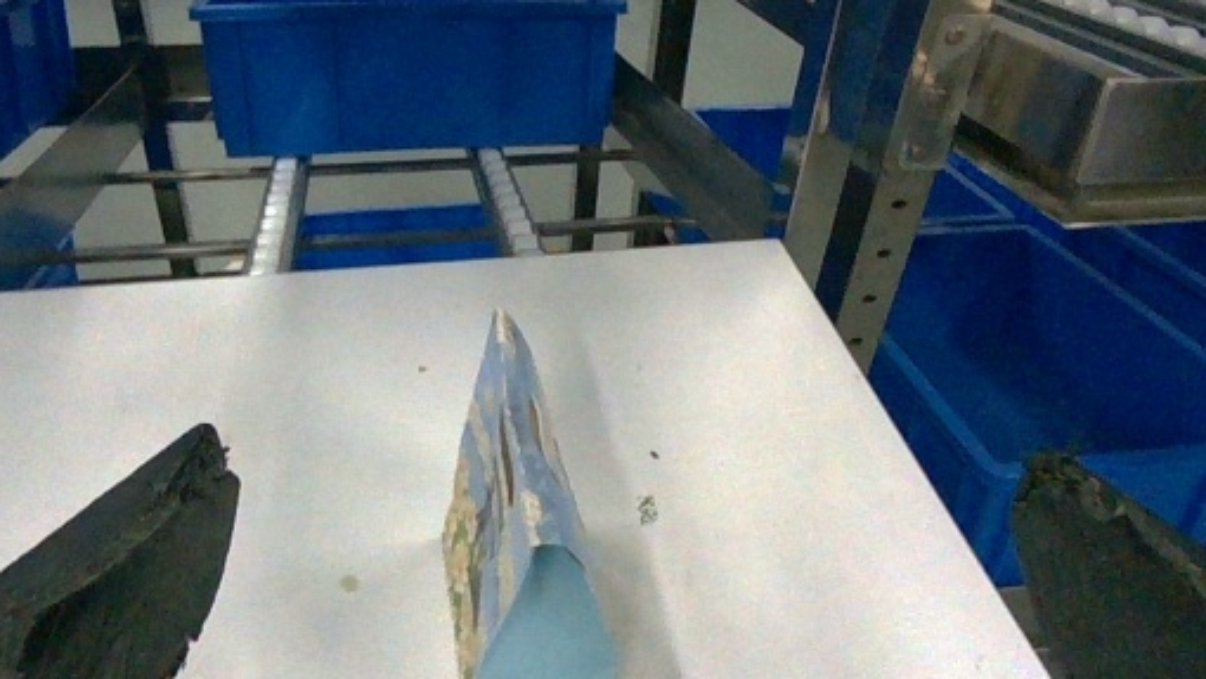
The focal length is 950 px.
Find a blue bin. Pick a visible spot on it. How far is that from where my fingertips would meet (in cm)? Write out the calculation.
Where the fingertips would meet: pixel (625, 459), depth ≈ 10.1 cm
Blue bin: pixel (334, 60), depth ≈ 102.2 cm
Ahead = object depth − fingertip depth = 102.2 − 10.1 = 92.1 cm
Right of the fingertips ≈ -23.1 cm
Down from the fingertips ≈ -22.1 cm
Distance = √(ahead² + right² + down²) = √(92.1² + (-23.1)² + (-22.1)²) = 97.5 cm
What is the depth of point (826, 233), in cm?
71.8
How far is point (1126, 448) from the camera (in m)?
1.08
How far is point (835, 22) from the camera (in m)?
0.62
